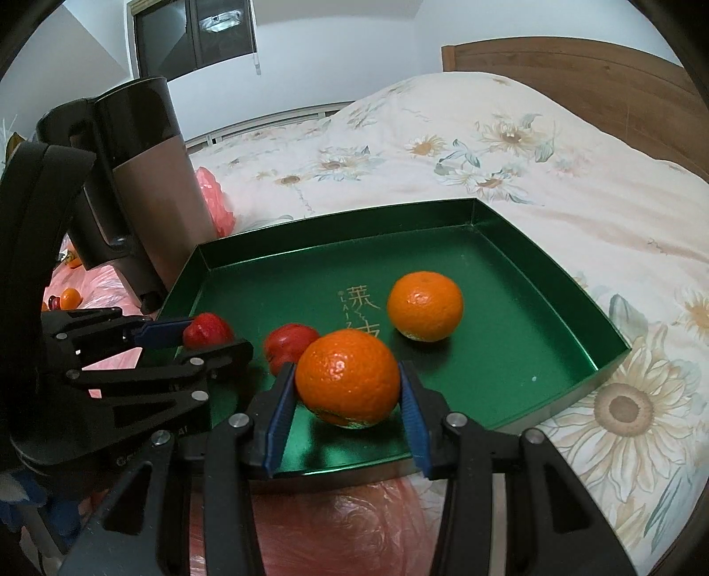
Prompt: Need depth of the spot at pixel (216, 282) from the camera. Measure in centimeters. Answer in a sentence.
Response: The distance from the camera to the spot at pixel (216, 282) is 24.0 centimeters.

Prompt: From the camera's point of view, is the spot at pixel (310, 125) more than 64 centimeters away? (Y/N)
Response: Y

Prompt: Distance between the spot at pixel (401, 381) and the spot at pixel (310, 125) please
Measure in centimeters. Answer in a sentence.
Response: As the crow flies, the spot at pixel (401, 381) to the spot at pixel (310, 125) is 122.7 centimeters.

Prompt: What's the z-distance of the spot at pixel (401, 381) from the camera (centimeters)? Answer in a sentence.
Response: Measured from the camera, the spot at pixel (401, 381) is 10.2 centimeters away.

